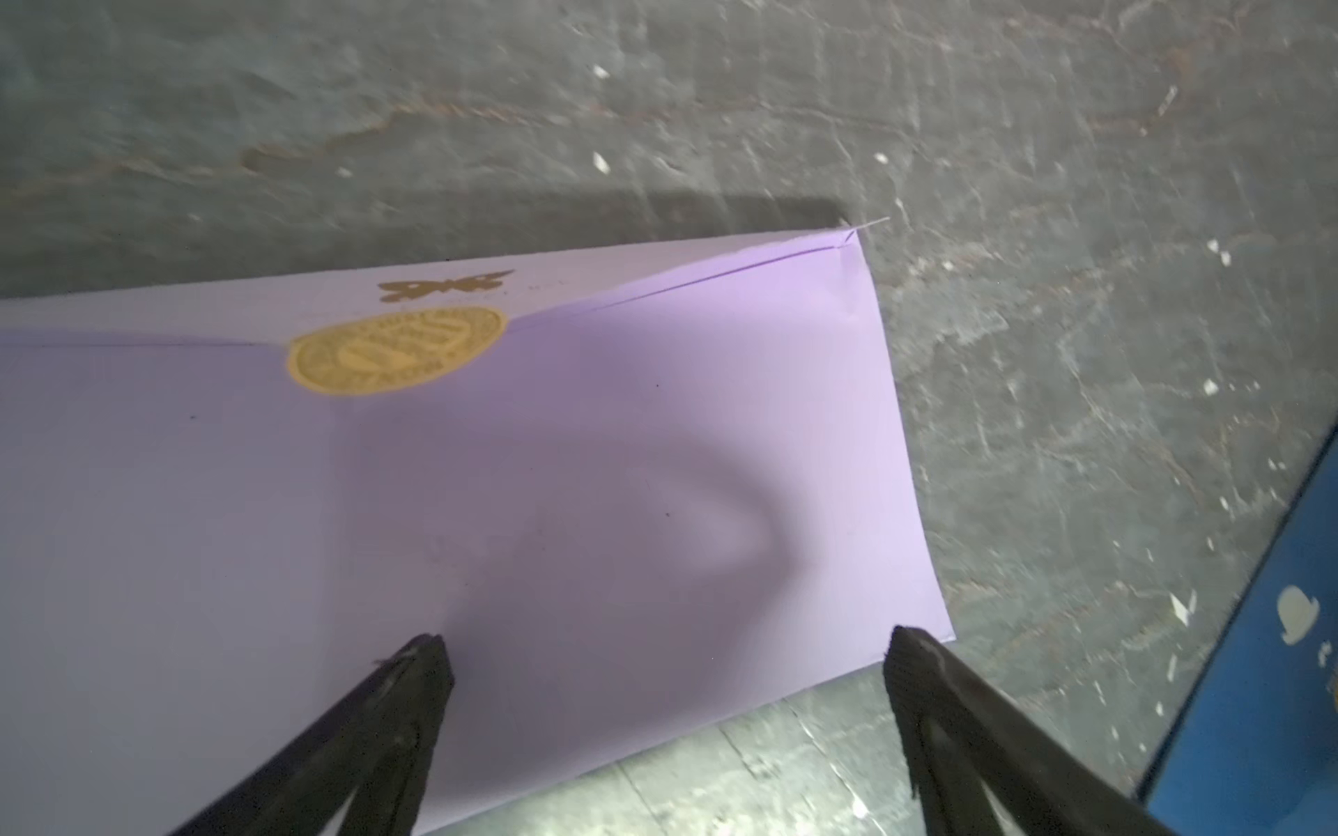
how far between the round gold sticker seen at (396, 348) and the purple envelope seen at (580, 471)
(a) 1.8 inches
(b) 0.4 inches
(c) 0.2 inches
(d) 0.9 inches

(a)

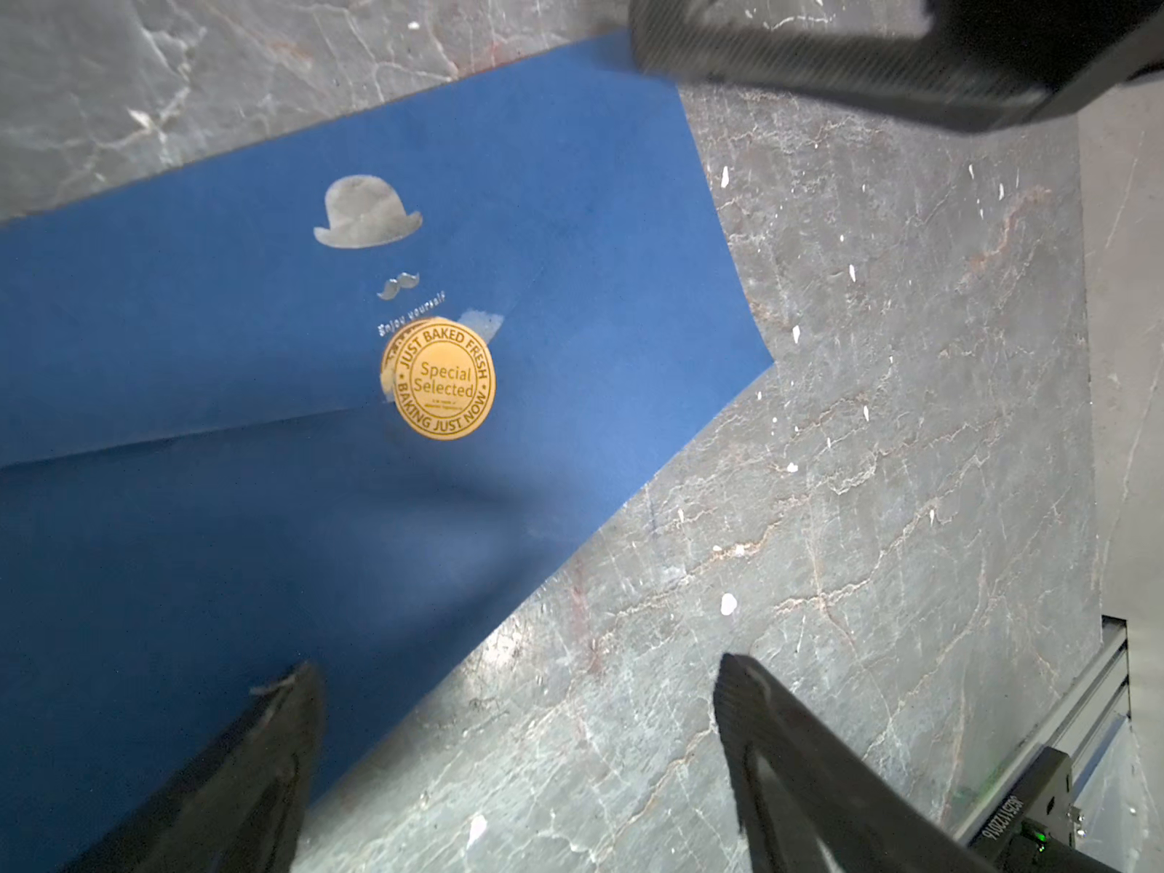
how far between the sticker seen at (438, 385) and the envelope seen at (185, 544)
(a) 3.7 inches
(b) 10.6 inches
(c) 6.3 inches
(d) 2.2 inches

(d)

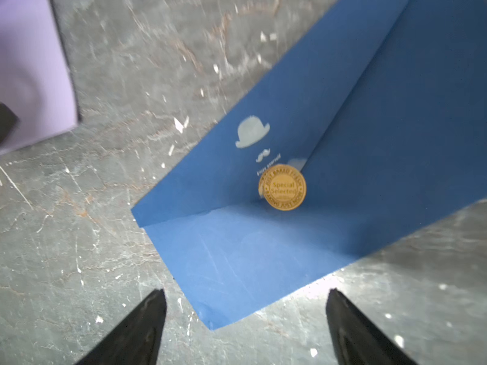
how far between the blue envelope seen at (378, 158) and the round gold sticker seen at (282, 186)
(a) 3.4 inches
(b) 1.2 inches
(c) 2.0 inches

(c)

